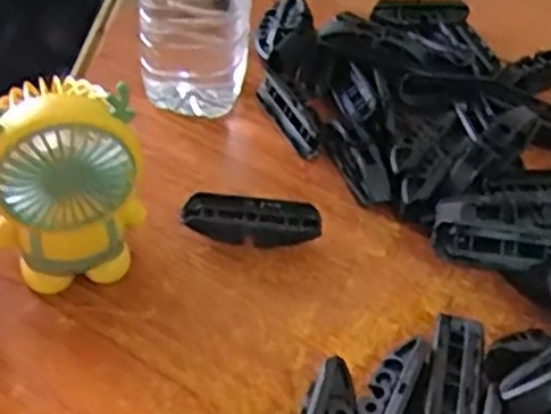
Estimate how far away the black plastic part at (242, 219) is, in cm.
42.4
